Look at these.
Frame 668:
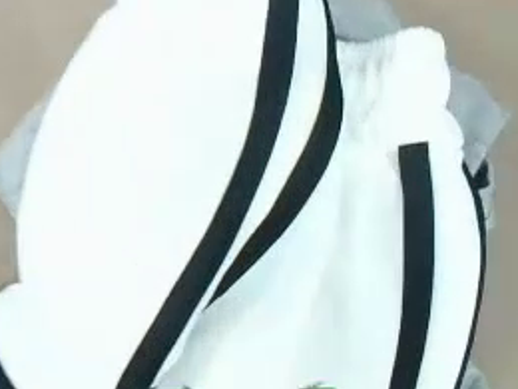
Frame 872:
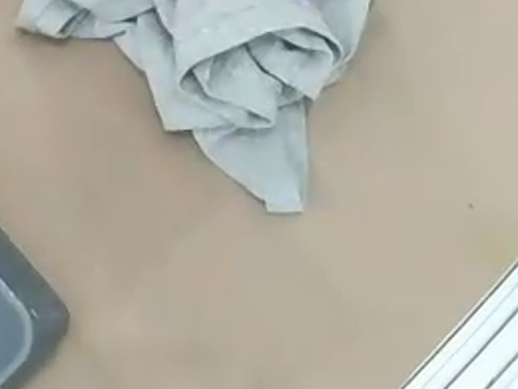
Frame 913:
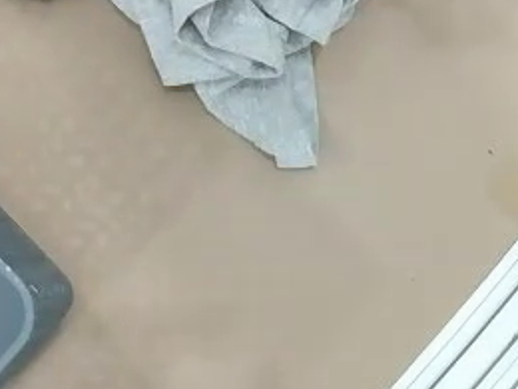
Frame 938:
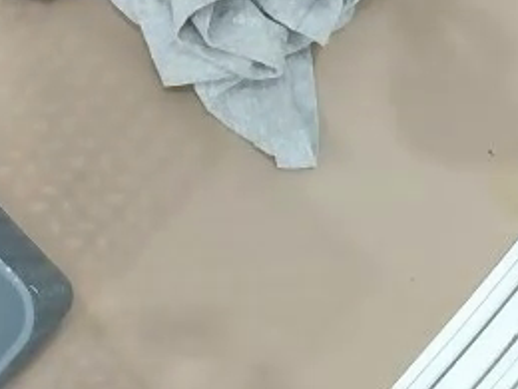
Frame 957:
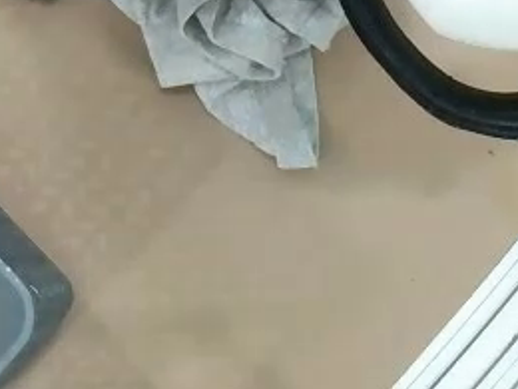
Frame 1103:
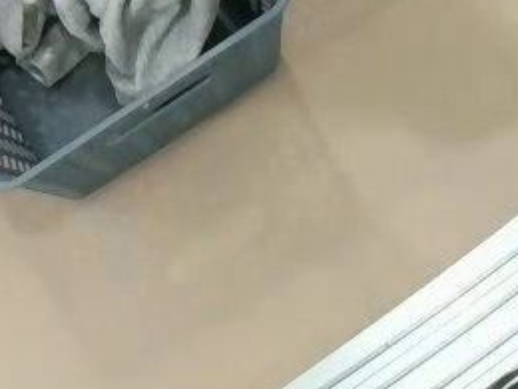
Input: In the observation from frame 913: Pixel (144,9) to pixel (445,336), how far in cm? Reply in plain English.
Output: Around 37.4cm, point to point.
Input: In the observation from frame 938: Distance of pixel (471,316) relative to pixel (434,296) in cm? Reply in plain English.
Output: They're about 16.4cm apart.
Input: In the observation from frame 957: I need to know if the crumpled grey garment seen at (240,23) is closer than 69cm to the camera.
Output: yes
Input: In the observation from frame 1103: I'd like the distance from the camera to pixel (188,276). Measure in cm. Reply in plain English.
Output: Roughly 52.1cm from the viewpoint.
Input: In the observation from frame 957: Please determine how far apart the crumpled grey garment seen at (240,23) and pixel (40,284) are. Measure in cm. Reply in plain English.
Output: They're about 19.2cm apart.
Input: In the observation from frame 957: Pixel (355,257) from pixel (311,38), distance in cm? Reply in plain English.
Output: Close to 14.4cm.
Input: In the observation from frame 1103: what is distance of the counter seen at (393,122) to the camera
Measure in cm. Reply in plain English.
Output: Looks like 52.7cm.
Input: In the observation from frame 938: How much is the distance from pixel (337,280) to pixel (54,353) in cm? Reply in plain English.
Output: About 19.4cm.
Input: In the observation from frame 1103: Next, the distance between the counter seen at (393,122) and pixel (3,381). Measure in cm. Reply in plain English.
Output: Approximately 35.7cm.
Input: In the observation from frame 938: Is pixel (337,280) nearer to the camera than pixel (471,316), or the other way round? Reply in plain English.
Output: It's pixel (337,280).
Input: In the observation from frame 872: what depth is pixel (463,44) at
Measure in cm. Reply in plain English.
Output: Somewhere near 51.4cm.
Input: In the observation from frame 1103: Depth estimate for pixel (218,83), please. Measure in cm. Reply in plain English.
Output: The depth is 47.3cm.
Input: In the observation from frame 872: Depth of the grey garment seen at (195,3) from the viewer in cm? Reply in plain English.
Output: Somewhere near 44.2cm.
